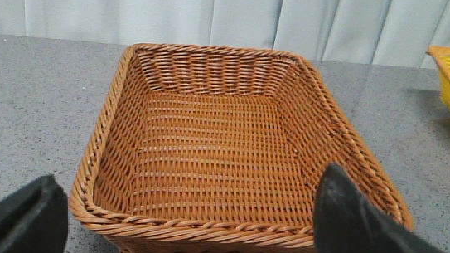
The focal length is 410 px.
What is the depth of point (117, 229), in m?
0.252
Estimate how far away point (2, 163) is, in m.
0.401
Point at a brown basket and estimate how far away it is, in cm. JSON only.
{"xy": [212, 145], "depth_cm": 44.6}
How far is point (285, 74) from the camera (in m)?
0.541
